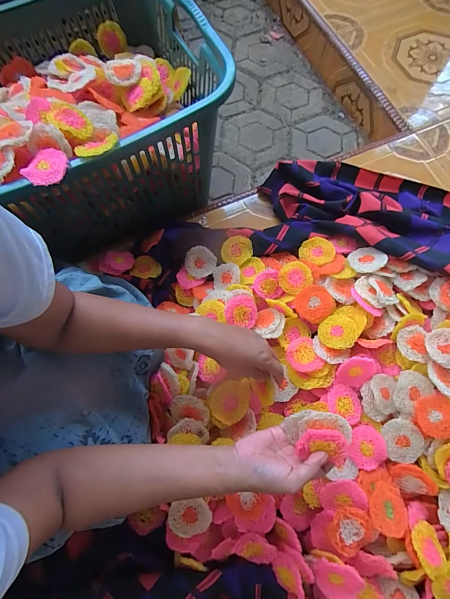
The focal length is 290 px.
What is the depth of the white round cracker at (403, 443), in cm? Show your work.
Endpoints: (385, 440), (425, 440)
True size ≈ 6.6 cm
Size in the image = 425 - 385 = 40 px
Distance from the camera = focal length · true size / size in the image = 290 · 6.6 / 40 = 47.9 cm
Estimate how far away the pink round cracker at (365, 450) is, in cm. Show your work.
Endpoints: (367, 425), (367, 471)
True size ≈ 7.6 cm
Size in the image = 471 - 425 = 46 px
Distance from the camera = focal length · true size / size in the image = 290 · 7.6 / 46 = 47.9 cm
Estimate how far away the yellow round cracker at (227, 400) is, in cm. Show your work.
Endpoints: (229, 378), (229, 427)
True size ≈ 8.1 cm
Size in the image = 427 - 378 = 49 px
Distance from the camera = focal length · true size / size in the image = 290 · 8.1 / 49 = 47.9 cm
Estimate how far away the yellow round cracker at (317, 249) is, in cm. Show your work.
Endpoints: (298, 251), (335, 251)
True size ≈ 7.6 cm
Size in the image = 335 - 298 = 37 px
Distance from the camera = focal length · true size / size in the image = 290 · 7.6 / 37 = 59.6 cm
